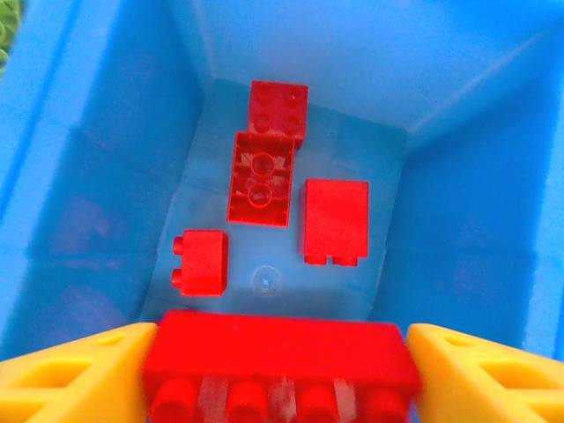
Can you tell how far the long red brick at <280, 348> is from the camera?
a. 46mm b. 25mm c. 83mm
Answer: c. 83mm
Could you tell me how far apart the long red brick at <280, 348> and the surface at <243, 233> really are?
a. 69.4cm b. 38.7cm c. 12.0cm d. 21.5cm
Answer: c. 12.0cm
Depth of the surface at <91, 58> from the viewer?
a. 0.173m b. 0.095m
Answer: b. 0.095m
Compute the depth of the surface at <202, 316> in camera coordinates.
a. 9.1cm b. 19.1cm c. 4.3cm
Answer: a. 9.1cm
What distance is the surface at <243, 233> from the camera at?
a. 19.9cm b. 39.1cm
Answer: a. 19.9cm
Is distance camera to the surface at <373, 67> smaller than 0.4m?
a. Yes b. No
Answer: a. Yes
